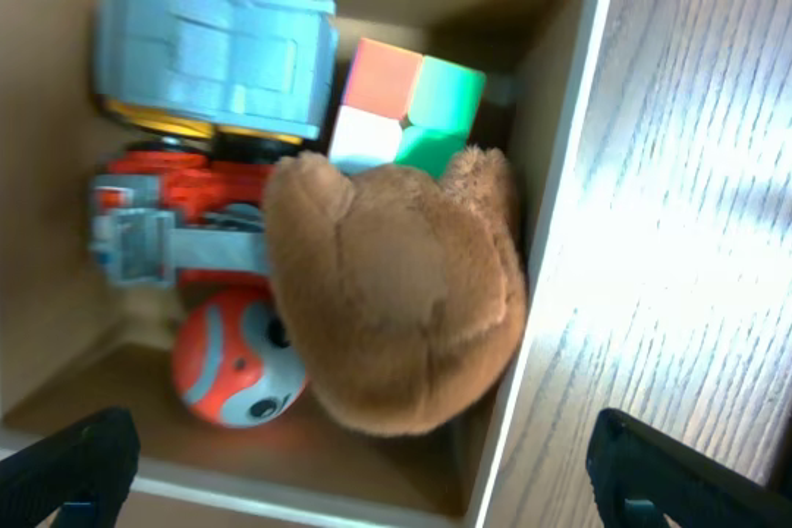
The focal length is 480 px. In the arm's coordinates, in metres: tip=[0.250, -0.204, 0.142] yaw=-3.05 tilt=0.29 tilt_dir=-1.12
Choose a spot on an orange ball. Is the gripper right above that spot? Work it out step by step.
Orange ball: pixel (239, 373)
Where the gripper would land: (367, 353)
Error right in the image ≈ -0.051 m
Error up in the image ≈ -0.023 m
Image right, in the arm's axes = (cos(yaw), sin(yaw)) = (cos(-3.05), sin(-3.05)) = (-0.996, -0.091)
Image up, in the arm's axes = (-sin(yaw), cos(yaw)) = (0.091, -0.996)
Move = error right × image right + error up × image up = -0.051 × (-0.996, -0.091) + (-0.023) × (0.091, -0.996) = (0.049, 0.028) m
Goal = tip + move = (0.250, -0.204) + (0.049, 0.028) = (0.299, -0.176) m
Length of the move = √(0.049² + 0.028²) = 0.056 m
Lined up (within 0.02 m)? 0.056 ≥ 0.02, so no
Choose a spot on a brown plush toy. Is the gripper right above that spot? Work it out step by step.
Brown plush toy: pixel (399, 277)
Where the gripper would land: (367, 353)
Error right in the image ≈ 0.008 m
Error up in the image ≈ 0.022 m
Image right, in the arm's axes = (cos(yaw), sin(yaw)) = (cos(-3.05), sin(-3.05)) = (-0.996, -0.091)
Image up, in the arm's axes = (-sin(yaw), cos(yaw)) = (0.091, -0.996)
Move = error right × image right + error up × image up = 0.008 × (-0.996, -0.091) + 0.022 × (0.091, -0.996) = (-0.006, -0.023) m
Goal = tip + move = (0.250, -0.204) + (-0.006, -0.023) = (0.244, -0.227) m
Length of the move = √((-0.006)² + (-0.023)²) = 0.024 m
Lined up (within 0.02 m)? 0.024 ≥ 0.02, so no
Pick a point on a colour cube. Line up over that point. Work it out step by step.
Colour cube: pixel (412, 94)
Where the gripper would land: (367, 353)
Error right in the image ≈ 0.010 m
Error up in the image ≈ 0.080 m
Image right, in the arm's axes = (cos(yaw), sin(yaw)) = (cos(-3.05), sin(-3.05)) = (-0.996, -0.091)
Image up, in the arm's axes = (-sin(yaw), cos(yaw)) = (0.091, -0.996)
Move = error right × image right + error up × image up = 0.010 × (-0.996, -0.091) + 0.080 × (0.091, -0.996) = (-0.003, -0.081) m
Goal = tip + move = (0.250, -0.204) + (-0.003, -0.081) = (0.247, -0.285) m
Length of the move = √((-0.003)² + (-0.081)²) = 0.081 m
Lined up already (within 0.02 m)? 0.081 ≥ 0.02, so no
